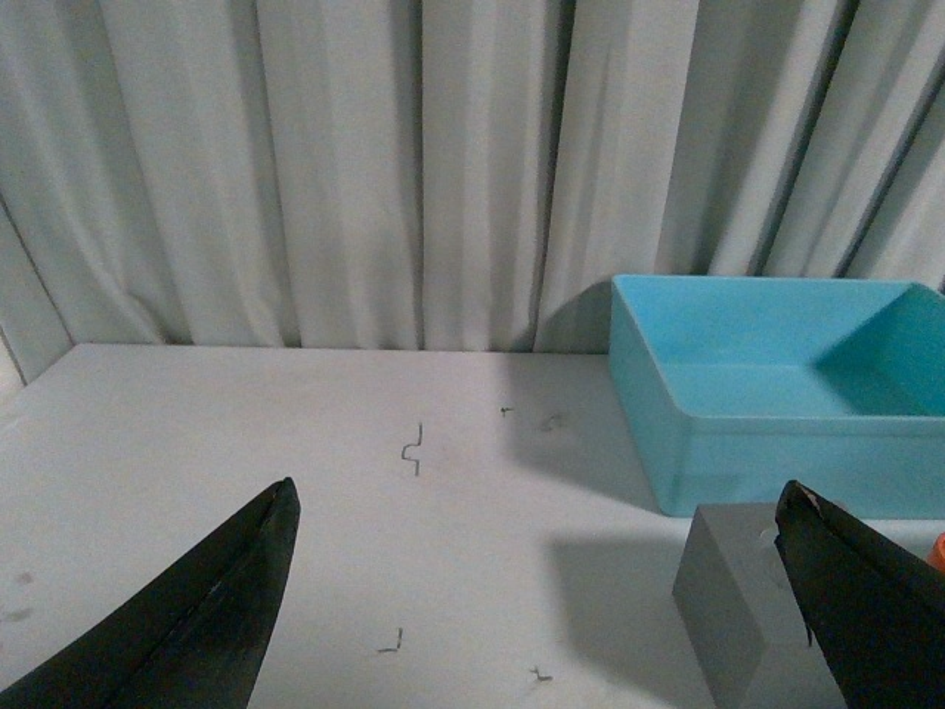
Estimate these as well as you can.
planar gripper move to the gray cube: right by 12.7 centimeters and down by 18.7 centimeters
the gray cube depth along approach from fingertips: 12.5 centimeters
